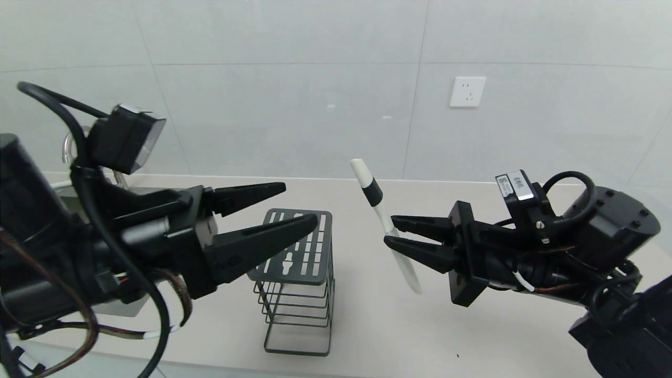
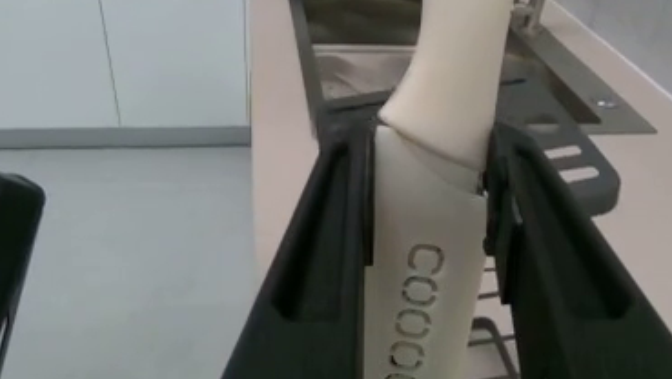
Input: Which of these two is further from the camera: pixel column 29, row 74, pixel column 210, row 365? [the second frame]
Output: Pixel column 29, row 74.
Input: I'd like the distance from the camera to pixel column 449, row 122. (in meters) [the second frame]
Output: Roughly 0.11 m.
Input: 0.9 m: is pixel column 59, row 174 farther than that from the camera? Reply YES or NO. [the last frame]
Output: YES.
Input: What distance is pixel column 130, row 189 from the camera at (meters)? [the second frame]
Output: Roughly 1.72 m.
